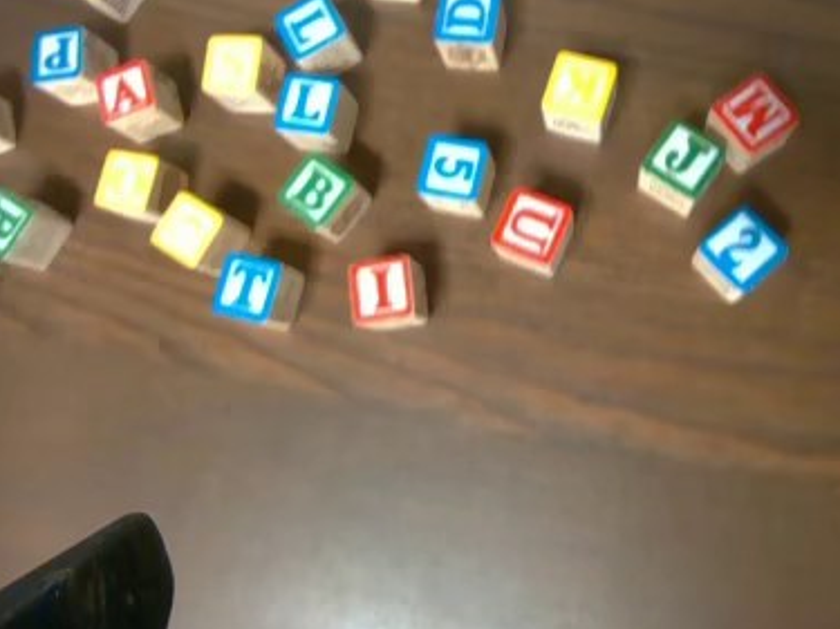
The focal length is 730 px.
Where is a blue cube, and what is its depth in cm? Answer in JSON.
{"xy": [451, 171], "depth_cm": 34.9}
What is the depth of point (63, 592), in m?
0.075
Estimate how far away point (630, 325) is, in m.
0.357
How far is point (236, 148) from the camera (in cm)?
39.8
